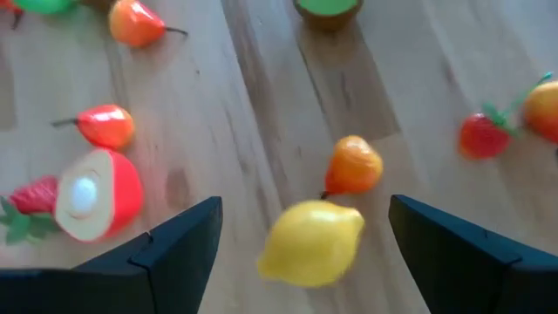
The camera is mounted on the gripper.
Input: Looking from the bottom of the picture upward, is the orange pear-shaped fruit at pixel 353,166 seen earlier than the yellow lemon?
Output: no
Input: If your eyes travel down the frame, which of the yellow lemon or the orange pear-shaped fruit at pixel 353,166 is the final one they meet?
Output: the yellow lemon
